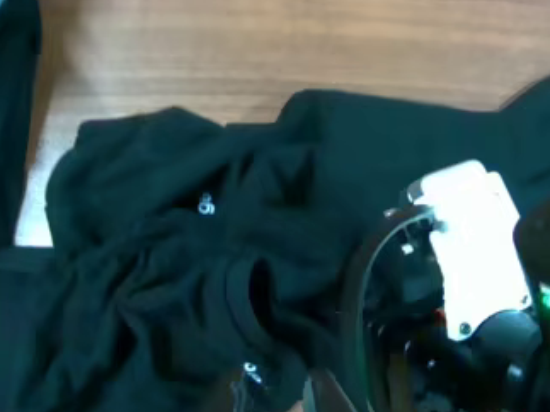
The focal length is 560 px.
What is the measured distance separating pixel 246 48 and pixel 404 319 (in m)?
0.249

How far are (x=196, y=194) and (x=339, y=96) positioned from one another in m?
0.131

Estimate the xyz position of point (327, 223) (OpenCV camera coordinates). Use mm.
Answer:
(38, 13, 399)

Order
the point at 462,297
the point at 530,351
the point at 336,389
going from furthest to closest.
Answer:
the point at 462,297 > the point at 530,351 > the point at 336,389

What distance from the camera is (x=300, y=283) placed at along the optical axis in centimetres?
37.8

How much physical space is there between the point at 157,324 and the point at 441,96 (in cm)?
27.1

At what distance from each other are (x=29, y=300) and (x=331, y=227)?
0.702 ft

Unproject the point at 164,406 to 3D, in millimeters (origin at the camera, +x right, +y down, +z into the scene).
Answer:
(-72, 130, 361)

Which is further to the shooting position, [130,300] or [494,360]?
[130,300]

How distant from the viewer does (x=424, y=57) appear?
1.417 ft

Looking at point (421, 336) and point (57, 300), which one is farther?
point (57, 300)

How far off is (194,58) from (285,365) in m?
0.233

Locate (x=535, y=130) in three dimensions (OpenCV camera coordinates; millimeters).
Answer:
(201, -58, 422)

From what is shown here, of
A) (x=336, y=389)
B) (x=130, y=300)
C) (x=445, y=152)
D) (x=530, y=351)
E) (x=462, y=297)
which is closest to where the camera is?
(x=336, y=389)

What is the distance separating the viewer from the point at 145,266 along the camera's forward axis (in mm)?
375

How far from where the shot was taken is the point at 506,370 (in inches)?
9.16

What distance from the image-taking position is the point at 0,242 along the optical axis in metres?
0.383

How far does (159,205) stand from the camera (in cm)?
38.4

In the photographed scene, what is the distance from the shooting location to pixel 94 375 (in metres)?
0.356

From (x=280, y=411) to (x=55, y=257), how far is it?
186mm

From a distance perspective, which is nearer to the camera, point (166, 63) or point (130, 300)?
point (130, 300)

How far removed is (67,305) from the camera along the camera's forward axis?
371 millimetres

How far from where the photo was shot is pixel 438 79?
42.9 centimetres
